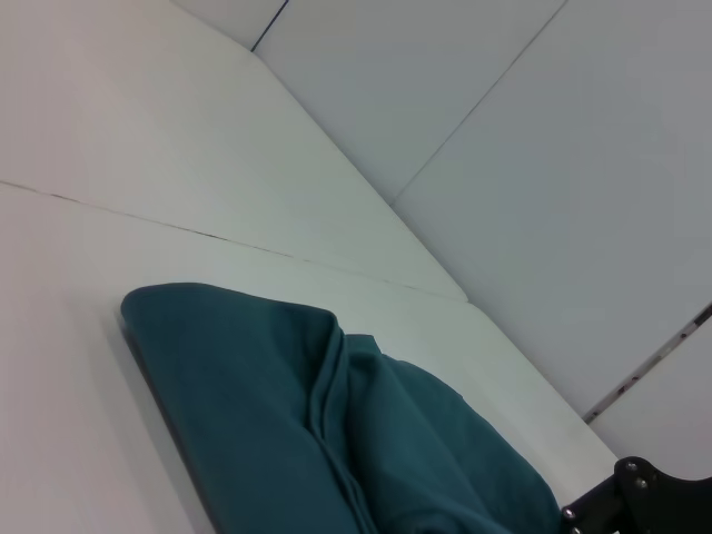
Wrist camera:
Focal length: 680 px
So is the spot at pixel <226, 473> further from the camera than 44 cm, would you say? No.
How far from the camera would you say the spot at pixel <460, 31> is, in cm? The camera is 94.4 cm from the spot at pixel <460, 31>.
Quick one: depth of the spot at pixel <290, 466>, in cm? 29.6 cm.
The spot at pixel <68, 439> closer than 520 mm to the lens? Yes.
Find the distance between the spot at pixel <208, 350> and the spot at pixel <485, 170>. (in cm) Looks like 65.6 cm.
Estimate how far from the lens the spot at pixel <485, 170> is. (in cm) 90.1 cm or so.
